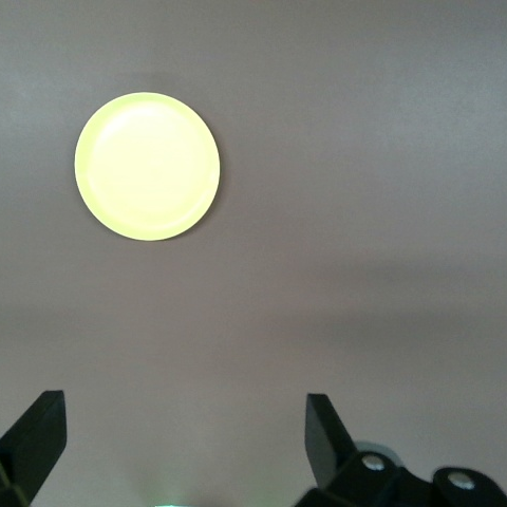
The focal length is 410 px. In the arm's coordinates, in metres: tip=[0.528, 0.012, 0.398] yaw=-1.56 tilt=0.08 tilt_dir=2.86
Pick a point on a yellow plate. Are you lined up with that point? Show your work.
Yellow plate: at (147, 157)
Going straight down, the gripper lands at: (212, 244)
Error right in the picture ≈ -0.082 m
Error up in the picture ≈ 0.115 m
Picture right, in the arm's axes = (cos(yaw), sin(yaw)) = (cos(-1.56), sin(-1.56)) = (0.011, -1.000)
Picture up, in the arm's axes = (-sin(yaw), cos(yaw)) = (1.000, 0.011)
Move = error right × picture right + error up × picture up = -0.082 × (0.011, -1.000) + 0.115 × (1.000, 0.011) = (0.114, 0.083) m
New position = tip + move = (0.528, 0.012) + (0.114, 0.083) = (0.642, 0.095) m
Distance to move = √(0.114² + 0.083²) = 0.141 m
Lined up (within 0.02 m)? 0.141 ≥ 0.02, so no
